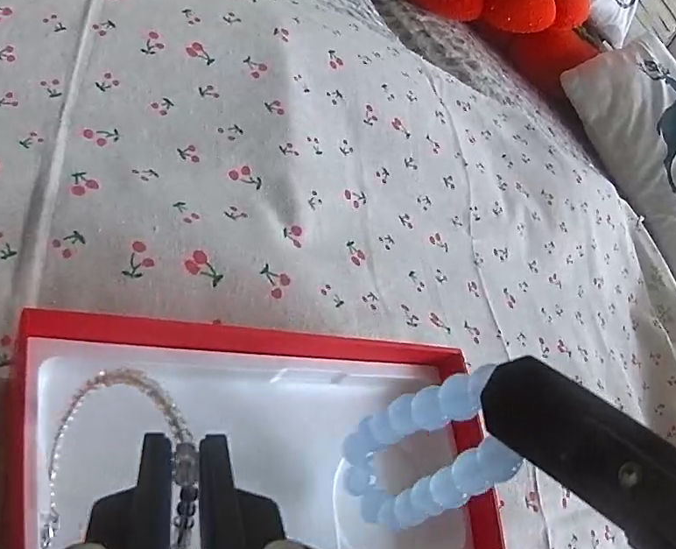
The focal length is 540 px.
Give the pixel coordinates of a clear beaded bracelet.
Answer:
(109, 393)

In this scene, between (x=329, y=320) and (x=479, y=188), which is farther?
(x=479, y=188)

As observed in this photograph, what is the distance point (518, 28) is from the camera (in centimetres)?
70.2

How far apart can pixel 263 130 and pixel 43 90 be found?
124 mm

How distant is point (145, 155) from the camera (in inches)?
9.99

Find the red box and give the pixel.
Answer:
[477, 502]

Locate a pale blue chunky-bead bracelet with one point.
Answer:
(415, 419)

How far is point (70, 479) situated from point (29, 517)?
0.067 ft

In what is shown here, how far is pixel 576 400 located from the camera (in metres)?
0.100

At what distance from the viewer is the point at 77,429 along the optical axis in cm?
13.8

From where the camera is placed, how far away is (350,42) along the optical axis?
39.7 cm

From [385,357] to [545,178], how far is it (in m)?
0.367

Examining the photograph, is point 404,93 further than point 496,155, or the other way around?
point 496,155

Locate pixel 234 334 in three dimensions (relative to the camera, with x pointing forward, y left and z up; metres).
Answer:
(0.169, 0.033, -0.019)

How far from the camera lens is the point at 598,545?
0.317 meters

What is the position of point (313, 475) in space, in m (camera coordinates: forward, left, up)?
(0.179, 0.006, -0.069)

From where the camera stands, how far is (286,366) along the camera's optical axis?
0.188 metres

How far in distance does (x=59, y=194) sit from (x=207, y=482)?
165mm

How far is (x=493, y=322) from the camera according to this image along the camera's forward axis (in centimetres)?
36.9

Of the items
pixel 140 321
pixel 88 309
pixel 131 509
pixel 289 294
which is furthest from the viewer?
pixel 289 294
